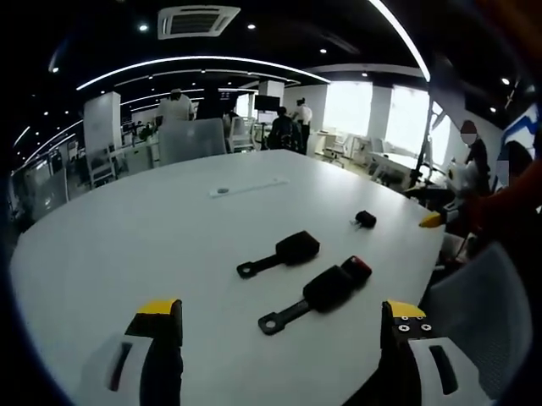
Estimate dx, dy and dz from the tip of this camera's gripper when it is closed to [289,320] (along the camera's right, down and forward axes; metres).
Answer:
(0.008, 0.084, 0.103)

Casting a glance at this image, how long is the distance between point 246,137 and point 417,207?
8.950 ft

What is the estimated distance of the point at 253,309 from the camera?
233 mm

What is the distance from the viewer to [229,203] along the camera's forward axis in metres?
0.497

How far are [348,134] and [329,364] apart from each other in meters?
4.585

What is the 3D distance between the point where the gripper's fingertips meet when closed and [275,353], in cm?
12.7

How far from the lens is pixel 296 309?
23.2 centimetres

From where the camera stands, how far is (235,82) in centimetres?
511.1

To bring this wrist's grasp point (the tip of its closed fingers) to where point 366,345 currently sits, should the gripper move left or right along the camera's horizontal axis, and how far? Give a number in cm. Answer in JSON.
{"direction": "right", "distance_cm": 11.4}

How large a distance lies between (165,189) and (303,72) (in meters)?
5.311

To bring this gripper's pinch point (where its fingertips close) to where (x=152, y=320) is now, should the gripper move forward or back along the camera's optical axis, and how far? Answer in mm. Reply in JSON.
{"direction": "back", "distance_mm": 50}

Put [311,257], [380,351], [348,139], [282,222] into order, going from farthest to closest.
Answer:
1. [348,139]
2. [282,222]
3. [311,257]
4. [380,351]

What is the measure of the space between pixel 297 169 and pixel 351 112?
4.477m

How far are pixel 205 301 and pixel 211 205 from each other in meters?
0.311

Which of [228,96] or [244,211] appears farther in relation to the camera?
[228,96]

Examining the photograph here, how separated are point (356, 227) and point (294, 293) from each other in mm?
263

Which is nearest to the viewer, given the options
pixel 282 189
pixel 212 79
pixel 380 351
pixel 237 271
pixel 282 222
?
pixel 380 351

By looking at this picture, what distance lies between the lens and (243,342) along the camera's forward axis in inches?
7.31

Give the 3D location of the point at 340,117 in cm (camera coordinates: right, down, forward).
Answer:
(166.1, -282.4, 429.6)

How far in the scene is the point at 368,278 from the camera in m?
0.289

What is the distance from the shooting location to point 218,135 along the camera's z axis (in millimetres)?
1075

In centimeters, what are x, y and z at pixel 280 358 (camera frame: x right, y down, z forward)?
(0.0, 17.2, 17.1)

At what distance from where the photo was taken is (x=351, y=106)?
389.2cm

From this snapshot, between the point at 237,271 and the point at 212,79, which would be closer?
the point at 237,271

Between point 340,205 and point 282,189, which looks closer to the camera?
point 340,205

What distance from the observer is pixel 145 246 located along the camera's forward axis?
1.020 feet

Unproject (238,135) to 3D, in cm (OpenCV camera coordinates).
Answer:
(-68.7, -133.1, 262.3)
